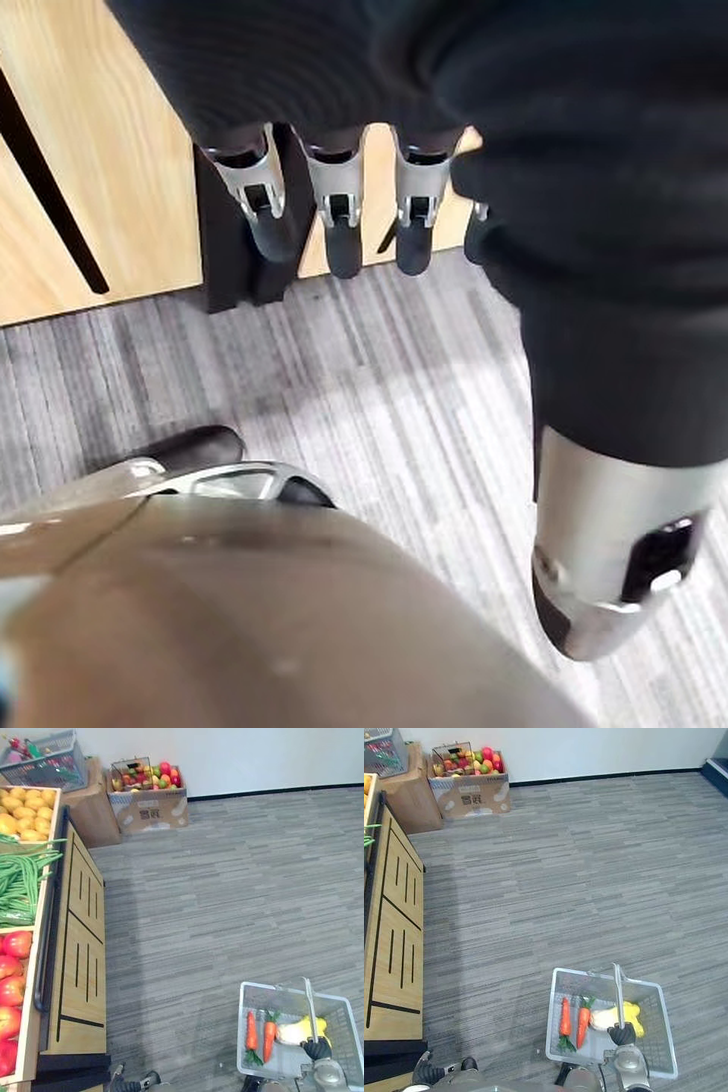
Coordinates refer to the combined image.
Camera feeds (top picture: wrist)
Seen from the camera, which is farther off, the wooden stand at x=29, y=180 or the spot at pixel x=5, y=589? wooden stand at x=29, y=180
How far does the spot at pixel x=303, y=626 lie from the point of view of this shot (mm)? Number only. 109
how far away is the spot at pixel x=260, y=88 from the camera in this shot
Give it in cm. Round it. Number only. 8
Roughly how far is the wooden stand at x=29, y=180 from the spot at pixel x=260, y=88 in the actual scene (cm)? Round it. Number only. 34
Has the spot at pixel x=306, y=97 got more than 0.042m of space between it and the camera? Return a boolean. true
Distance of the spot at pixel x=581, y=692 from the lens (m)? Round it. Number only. 0.59
